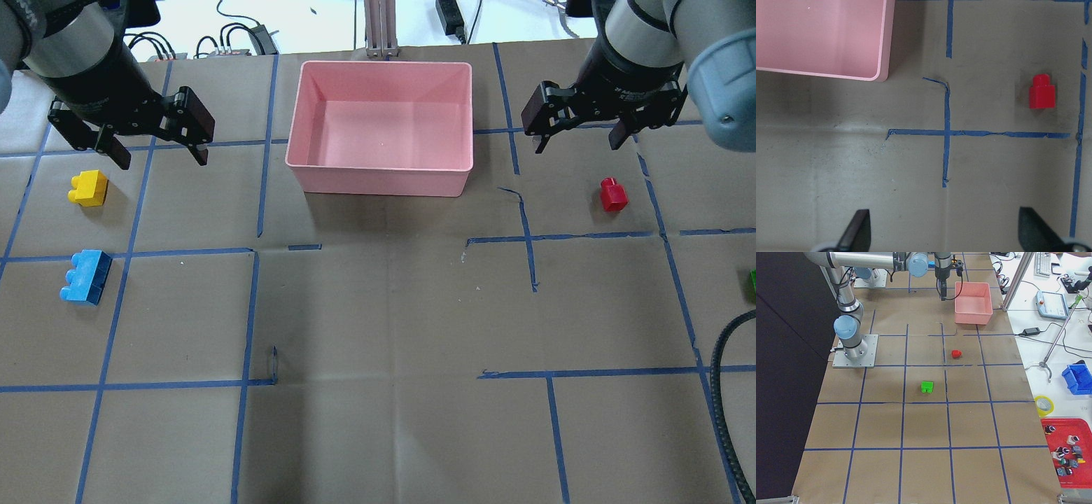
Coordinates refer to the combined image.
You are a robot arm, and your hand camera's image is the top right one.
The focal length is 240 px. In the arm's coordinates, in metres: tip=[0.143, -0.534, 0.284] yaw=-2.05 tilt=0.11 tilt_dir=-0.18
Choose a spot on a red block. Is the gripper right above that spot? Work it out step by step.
Red block: pixel (1042, 93)
Going straight down, the gripper lands at: (938, 156)
Gap right in the picture ≈ 0.175 m
Gap up in the picture ≈ 0.108 m
Picture right, in the arm's axes = (cos(yaw), sin(yaw)) = (cos(-2.05), sin(-2.05)) = (-0.461, -0.887)
Picture up, in the arm's axes = (-sin(yaw), cos(yaw)) = (0.887, -0.461)
Move = gap right · picture right + gap up · picture up = 0.175 · (-0.461, -0.887) + 0.108 · (0.887, -0.461) = (0.015, -0.205) m
Goal = tip + move = (0.143, -0.534) + (0.015, -0.205) = (0.158, -0.739) m
Distance to move = √(0.015² + (-0.205)²) = 0.206 m
Lined up (within 0.02 m)? 0.206 ≥ 0.02, so no
